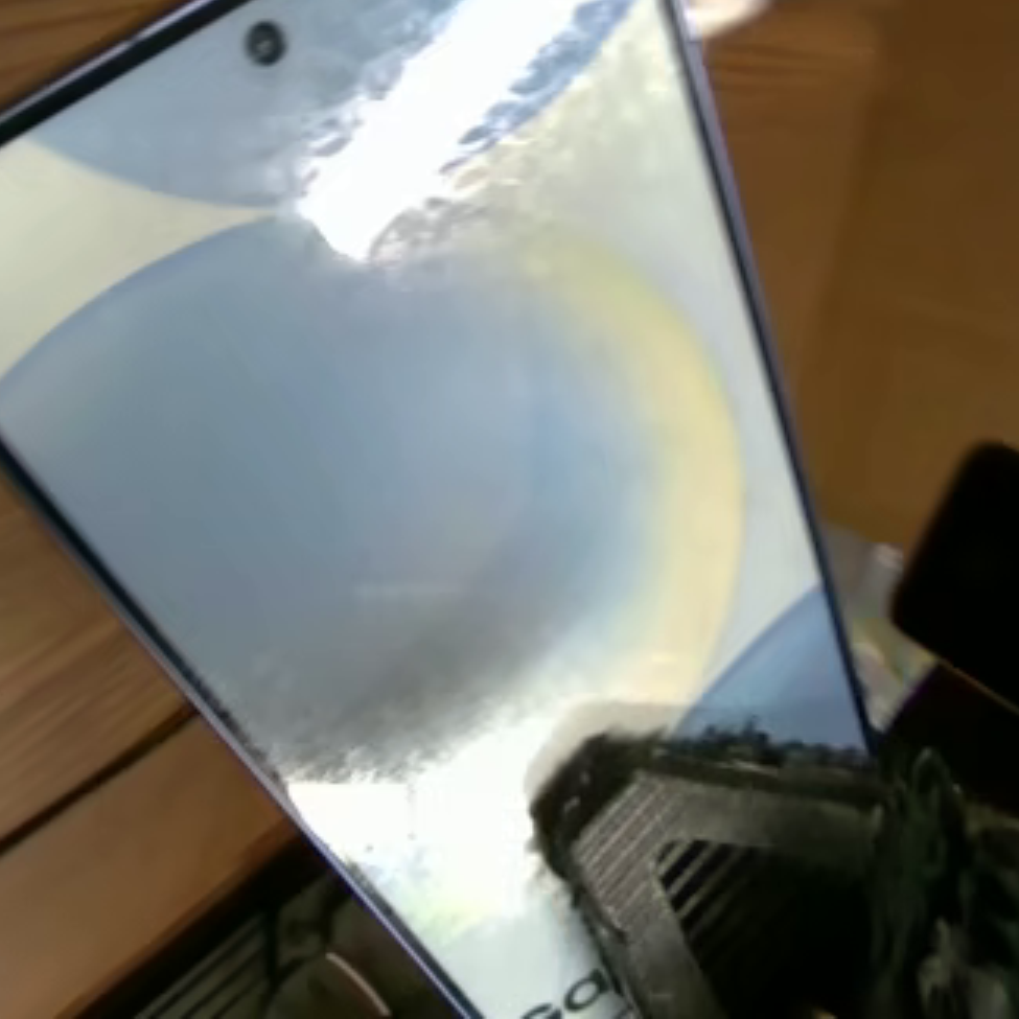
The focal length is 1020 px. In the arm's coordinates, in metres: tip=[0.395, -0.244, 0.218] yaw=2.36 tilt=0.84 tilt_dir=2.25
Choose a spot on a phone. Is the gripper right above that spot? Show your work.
Phone: pixel (315, 293)
Spot straight below the gripper: (218, 684)
Error right in the picture ≈ 0.014 m
Error up in the picture ≈ 0.042 m
Picture right, in the arm's axes = (cos(yaw), sin(yaw)) = (cos(2.36), sin(2.36)) = (-0.710, 0.704)
Picture up, in the arm's axes = (-sin(yaw), cos(yaw)) = (-0.704, -0.710)
Move = error right · picture right + error up · picture up = 0.014 · (-0.710, 0.704) + 0.042 · (-0.704, -0.710) = (-0.040, -0.020) m
New position = tip + move = (0.395, -0.244) + (-0.040, -0.020) = (0.355, -0.264) m
Distance to move = √((-0.040)² + (-0.020)²) = 0.045 m
Lined up (within 0.02 m)? 0.045 ≥ 0.02, so no
